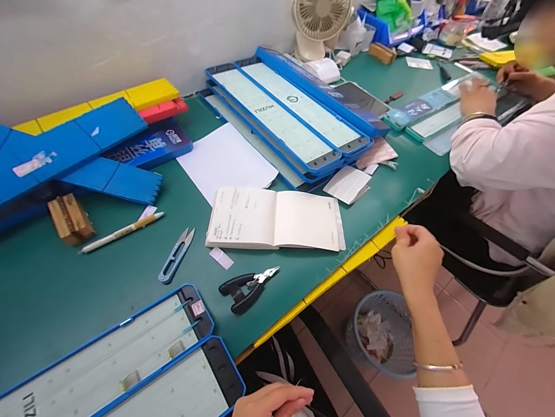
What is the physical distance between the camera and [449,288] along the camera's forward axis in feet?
3.865

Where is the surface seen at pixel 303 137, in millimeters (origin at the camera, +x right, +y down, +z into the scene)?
(56, -155, 534)

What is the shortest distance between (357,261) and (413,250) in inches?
3.45

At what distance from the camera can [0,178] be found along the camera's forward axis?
473mm

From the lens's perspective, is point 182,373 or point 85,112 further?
point 85,112

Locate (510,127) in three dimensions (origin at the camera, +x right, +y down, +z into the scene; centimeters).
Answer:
(46.1, -16.1, 48.7)

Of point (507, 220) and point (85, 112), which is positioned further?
point (507, 220)

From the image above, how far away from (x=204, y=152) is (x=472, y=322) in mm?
1135

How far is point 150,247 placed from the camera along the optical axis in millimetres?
491

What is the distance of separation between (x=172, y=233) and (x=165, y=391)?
259mm

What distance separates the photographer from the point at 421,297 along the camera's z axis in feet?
1.166

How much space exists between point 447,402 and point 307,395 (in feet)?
0.577

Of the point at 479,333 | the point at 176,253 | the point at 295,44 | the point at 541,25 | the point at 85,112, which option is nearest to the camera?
the point at 176,253

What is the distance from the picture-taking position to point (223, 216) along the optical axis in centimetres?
45.6

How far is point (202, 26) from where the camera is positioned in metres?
0.596

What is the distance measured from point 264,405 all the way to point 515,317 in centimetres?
80.1

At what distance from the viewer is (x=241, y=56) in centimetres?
70.5

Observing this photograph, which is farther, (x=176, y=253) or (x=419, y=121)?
(x=419, y=121)

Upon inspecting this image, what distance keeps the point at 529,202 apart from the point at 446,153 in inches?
9.00

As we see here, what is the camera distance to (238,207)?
470 mm

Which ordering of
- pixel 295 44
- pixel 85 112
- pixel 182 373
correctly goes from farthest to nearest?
pixel 295 44
pixel 85 112
pixel 182 373

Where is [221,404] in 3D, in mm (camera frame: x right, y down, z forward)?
(-71, 245, 308)

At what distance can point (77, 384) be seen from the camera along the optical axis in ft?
1.054
